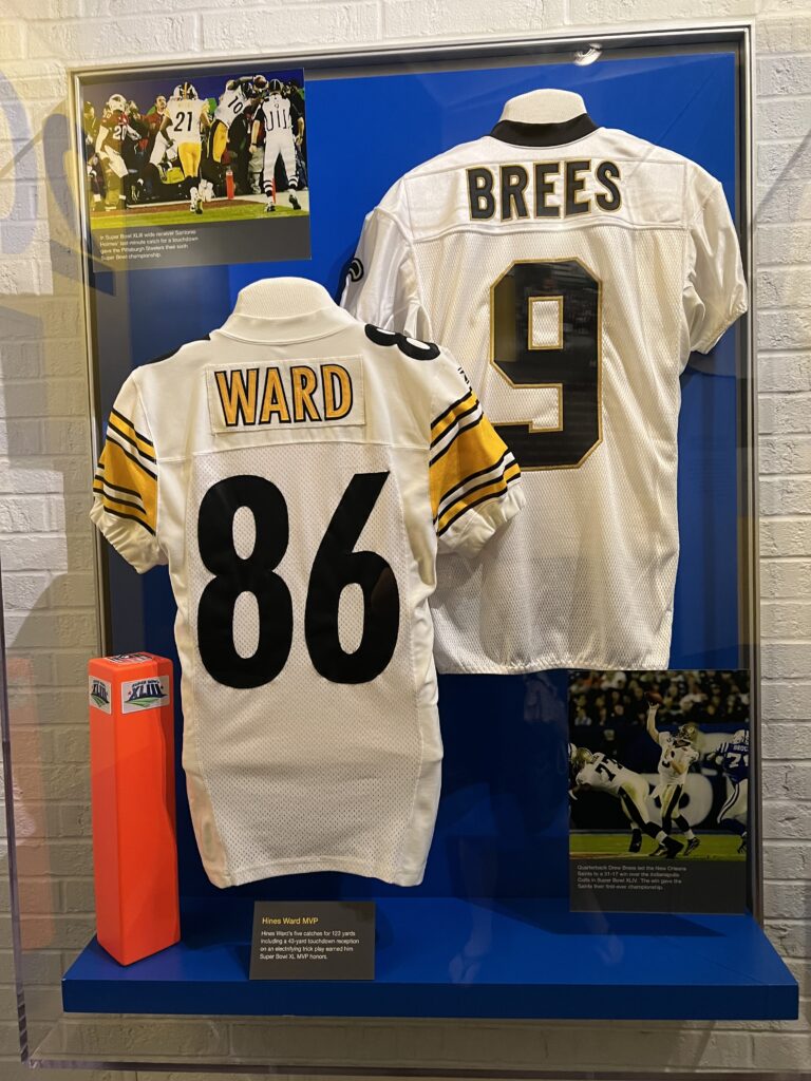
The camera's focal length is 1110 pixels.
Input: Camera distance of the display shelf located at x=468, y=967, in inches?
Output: 63.7 in from the camera.
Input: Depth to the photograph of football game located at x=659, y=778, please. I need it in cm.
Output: The camera is 167.2 cm from the photograph of football game located at x=659, y=778.
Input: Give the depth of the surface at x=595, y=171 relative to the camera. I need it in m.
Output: It's about 1.651 m away.
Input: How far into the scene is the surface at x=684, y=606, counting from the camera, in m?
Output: About 1.725 m from the camera.
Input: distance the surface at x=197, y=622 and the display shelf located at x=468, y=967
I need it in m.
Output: Somewhere around 0.641 m.
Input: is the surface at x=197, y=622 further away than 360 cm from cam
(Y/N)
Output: N
